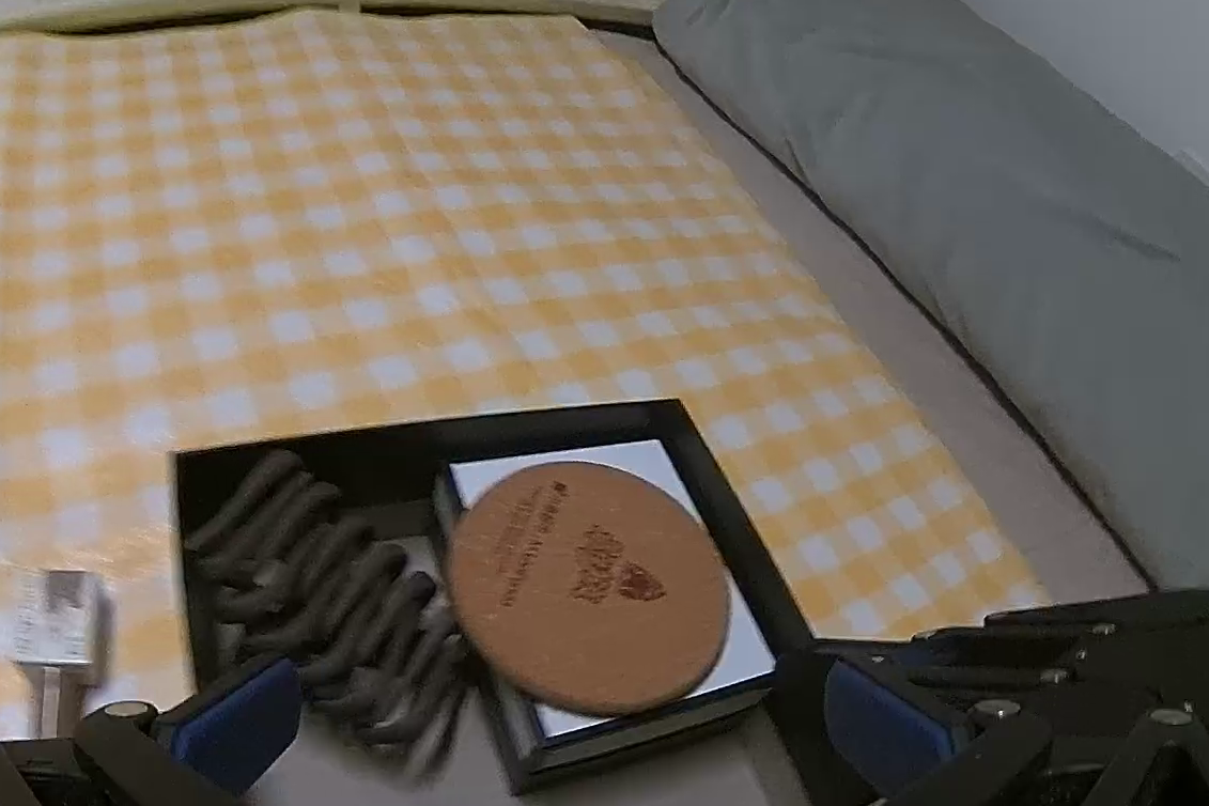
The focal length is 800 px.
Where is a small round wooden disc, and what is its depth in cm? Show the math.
Position in the image: (591, 589)
Endpoints: (462, 517), (715, 659)
Size in the image = √((715 − 462)² + (659 − 517)²) = 290 px
Real size ≈ 9.7 cm
Depth = focal length × real size / size in the image = 800 × 9.7 / 290 = 26.8 cm
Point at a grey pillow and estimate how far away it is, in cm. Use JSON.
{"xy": [1126, 305], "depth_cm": 45.6}
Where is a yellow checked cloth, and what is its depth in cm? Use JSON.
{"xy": [3, 275], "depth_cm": 32.6}
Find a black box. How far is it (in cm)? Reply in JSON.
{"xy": [389, 468], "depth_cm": 28.3}
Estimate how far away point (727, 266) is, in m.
0.50
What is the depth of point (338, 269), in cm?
39.7
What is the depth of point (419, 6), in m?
0.61
